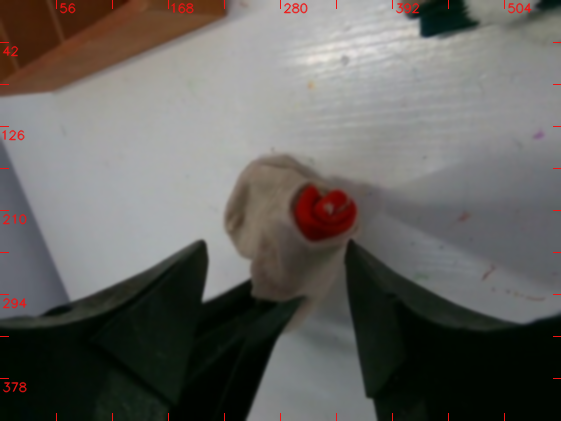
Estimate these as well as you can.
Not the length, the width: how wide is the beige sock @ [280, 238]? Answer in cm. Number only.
7.7
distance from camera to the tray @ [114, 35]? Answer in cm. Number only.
18.2
